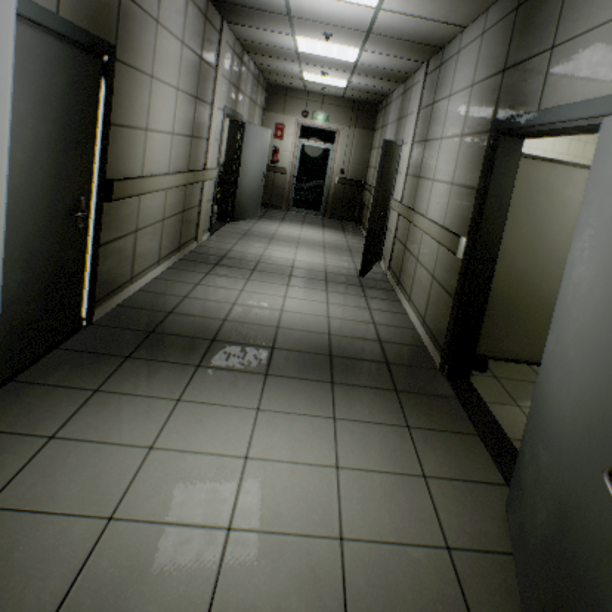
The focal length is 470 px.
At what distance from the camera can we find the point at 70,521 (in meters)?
2.24

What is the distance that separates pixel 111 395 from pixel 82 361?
53 centimetres

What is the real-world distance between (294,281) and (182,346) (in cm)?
254

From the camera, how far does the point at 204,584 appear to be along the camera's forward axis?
2018 millimetres

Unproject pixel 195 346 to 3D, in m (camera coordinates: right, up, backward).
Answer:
(-0.86, -0.29, -4.01)

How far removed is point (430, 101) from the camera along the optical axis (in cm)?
592

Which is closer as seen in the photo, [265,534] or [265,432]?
[265,534]

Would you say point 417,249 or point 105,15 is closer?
point 105,15

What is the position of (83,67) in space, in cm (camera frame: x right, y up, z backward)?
(-146, 160, -313)

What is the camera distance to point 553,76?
2.64m

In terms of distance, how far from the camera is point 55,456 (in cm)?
261

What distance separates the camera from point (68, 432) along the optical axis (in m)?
2.80

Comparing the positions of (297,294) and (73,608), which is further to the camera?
(297,294)

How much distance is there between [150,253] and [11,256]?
247 cm

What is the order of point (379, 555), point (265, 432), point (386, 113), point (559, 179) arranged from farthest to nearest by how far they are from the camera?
point (386, 113), point (559, 179), point (265, 432), point (379, 555)

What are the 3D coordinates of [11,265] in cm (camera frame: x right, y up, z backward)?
(-166, 26, -290)

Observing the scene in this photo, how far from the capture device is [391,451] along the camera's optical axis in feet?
9.72

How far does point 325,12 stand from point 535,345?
14.0ft

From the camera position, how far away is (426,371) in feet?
13.5

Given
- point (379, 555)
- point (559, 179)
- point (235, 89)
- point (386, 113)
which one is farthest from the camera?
point (386, 113)

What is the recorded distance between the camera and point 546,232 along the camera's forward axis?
3761 mm

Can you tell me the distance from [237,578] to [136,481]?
74 cm

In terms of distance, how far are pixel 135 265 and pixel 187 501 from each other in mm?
3085
